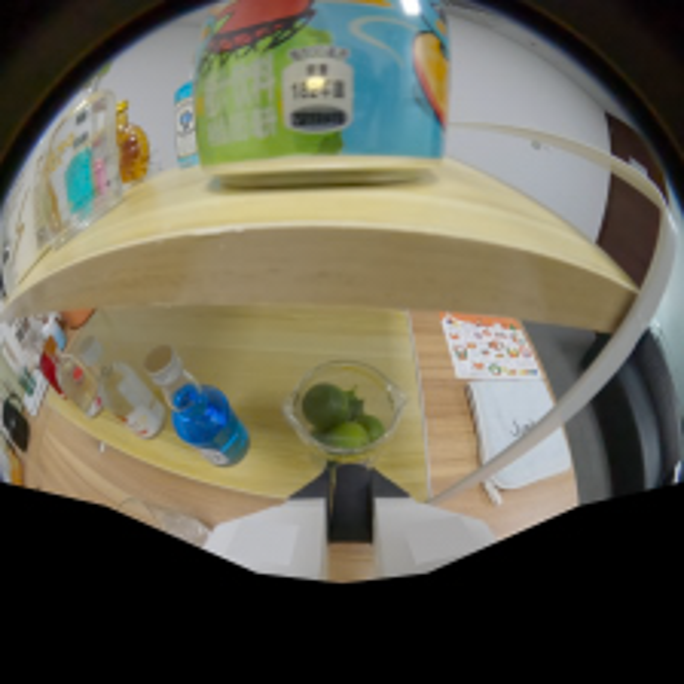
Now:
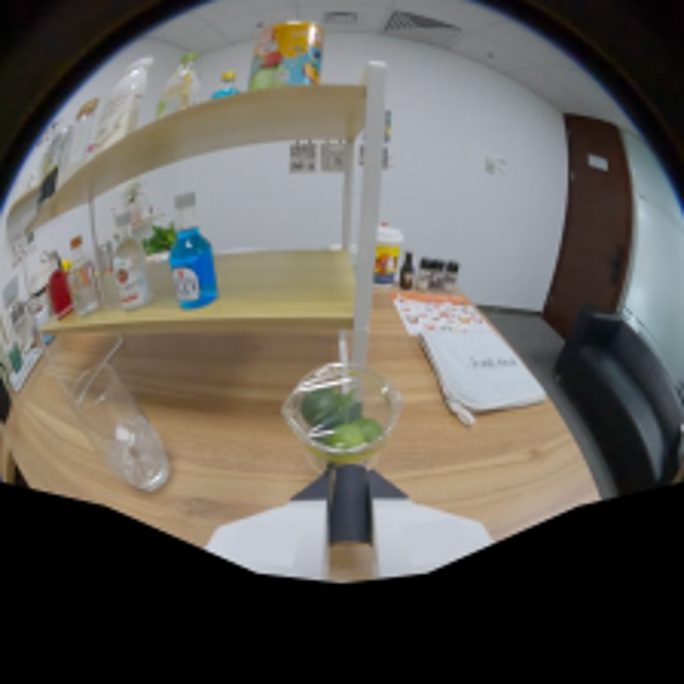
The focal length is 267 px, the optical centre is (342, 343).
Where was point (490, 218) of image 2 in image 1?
[533, 194]
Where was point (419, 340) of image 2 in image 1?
[466, 388]
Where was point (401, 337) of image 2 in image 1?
[448, 382]
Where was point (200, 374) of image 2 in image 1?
hidden
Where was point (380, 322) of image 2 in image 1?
[426, 356]
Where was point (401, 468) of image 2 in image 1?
hidden
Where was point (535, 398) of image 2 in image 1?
[561, 470]
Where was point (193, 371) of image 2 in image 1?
hidden
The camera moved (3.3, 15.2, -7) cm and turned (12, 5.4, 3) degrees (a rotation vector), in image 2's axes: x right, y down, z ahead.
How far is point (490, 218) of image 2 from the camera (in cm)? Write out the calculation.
Match in image 1: (533, 194)
Lens distortion: too large to triangulate
Depth ≈ 180.8 cm
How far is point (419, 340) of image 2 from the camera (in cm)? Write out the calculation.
Match in image 1: (466, 388)
Lens distortion: too large to triangulate
Depth ≈ 44.8 cm
